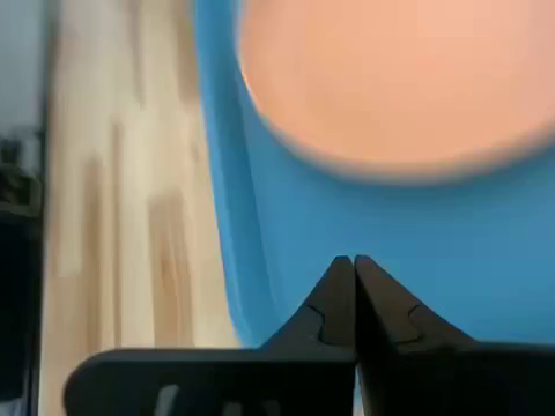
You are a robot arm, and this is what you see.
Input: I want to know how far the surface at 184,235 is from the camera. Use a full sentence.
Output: The camera is separated from the surface at 184,235 by 29 centimetres.
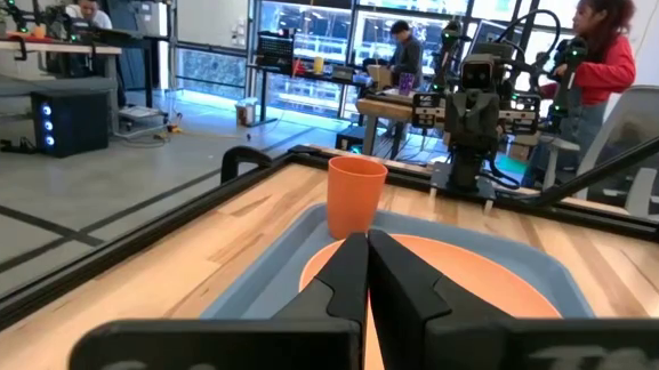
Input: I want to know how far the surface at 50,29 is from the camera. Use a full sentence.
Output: The camera is separated from the surface at 50,29 by 310 centimetres.
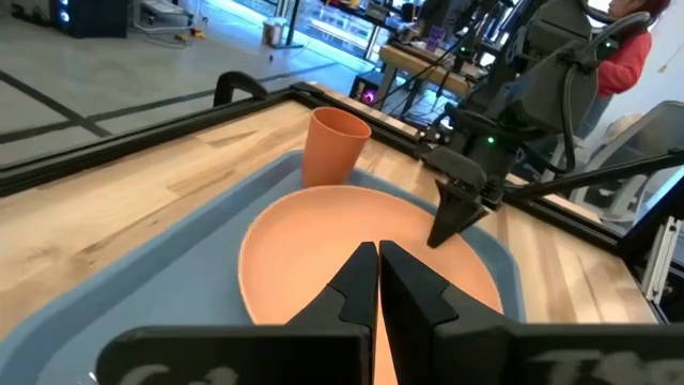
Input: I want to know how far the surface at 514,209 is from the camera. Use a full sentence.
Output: The camera is separated from the surface at 514,209 by 66 centimetres.
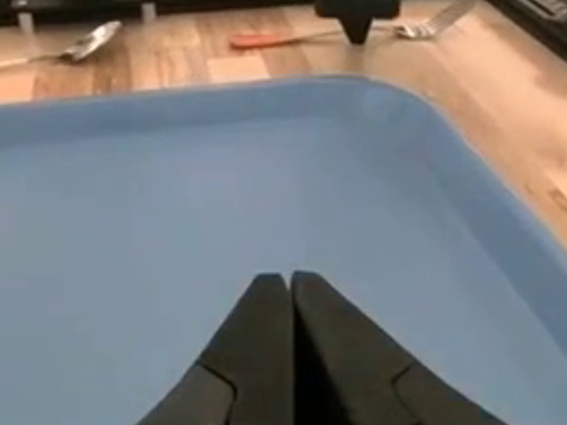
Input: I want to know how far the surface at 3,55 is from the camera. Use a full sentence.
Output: The camera is separated from the surface at 3,55 by 56 centimetres.
